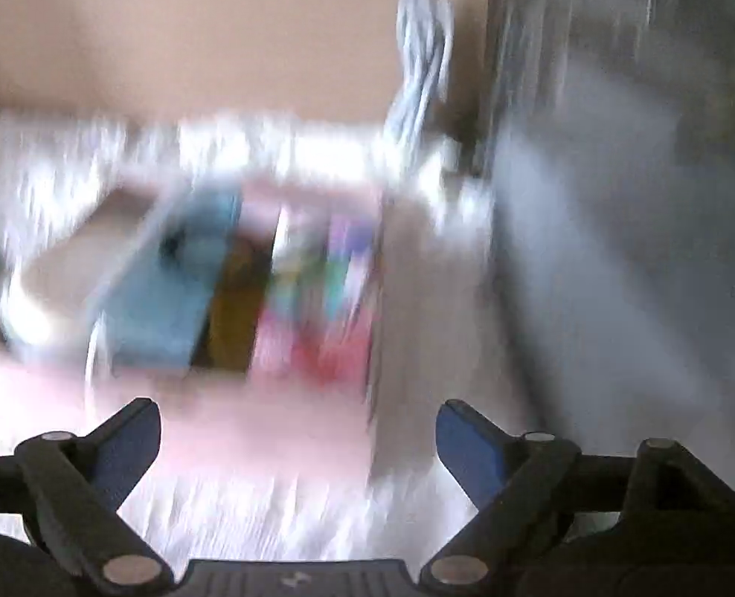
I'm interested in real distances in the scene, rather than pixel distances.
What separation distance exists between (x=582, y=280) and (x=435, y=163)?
0.179m

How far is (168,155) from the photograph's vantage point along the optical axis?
16.38 inches

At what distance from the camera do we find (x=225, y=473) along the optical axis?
242mm

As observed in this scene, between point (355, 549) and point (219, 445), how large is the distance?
0.246 ft

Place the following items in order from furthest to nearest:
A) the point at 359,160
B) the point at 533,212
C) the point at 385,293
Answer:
the point at 359,160 → the point at 385,293 → the point at 533,212

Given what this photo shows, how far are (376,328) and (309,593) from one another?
20.4 centimetres

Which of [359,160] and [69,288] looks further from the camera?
[359,160]

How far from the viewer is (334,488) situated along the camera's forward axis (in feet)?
0.801

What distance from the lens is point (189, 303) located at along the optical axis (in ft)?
0.755

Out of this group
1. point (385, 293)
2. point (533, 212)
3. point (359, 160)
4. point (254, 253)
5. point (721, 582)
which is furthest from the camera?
point (359, 160)

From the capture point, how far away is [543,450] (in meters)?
0.092

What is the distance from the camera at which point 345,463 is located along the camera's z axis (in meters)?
0.234

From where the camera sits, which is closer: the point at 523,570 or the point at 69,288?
the point at 523,570

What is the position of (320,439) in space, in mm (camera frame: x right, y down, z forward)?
(-19, 59, 226)

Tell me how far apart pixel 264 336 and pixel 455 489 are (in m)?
0.115

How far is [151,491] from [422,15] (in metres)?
0.340

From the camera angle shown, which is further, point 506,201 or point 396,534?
point 506,201

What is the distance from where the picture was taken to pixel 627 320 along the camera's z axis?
0.213 meters

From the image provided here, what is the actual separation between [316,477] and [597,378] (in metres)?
0.132

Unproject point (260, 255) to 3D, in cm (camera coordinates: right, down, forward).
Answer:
(-5.2, -2.1, 26.3)

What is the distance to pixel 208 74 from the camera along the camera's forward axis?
1.318 feet

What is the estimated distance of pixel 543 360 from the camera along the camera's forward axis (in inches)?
10.63

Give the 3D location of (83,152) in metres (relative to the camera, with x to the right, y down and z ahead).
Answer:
(-0.228, -0.118, 0.395)
